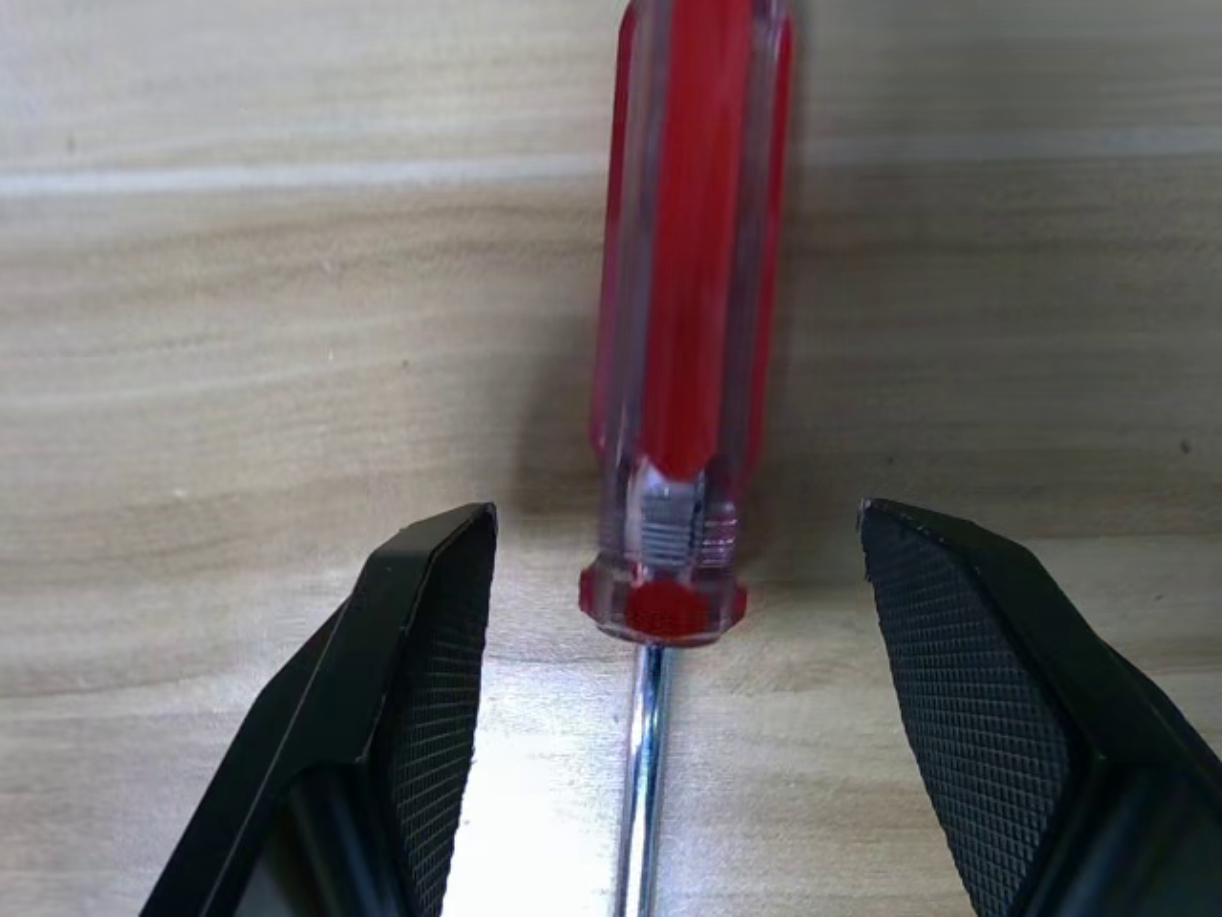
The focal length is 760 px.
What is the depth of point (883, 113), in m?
0.113
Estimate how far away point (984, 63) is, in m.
0.113
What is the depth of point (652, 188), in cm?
9.8
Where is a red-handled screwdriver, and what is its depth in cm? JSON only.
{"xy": [688, 308], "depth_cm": 9.7}
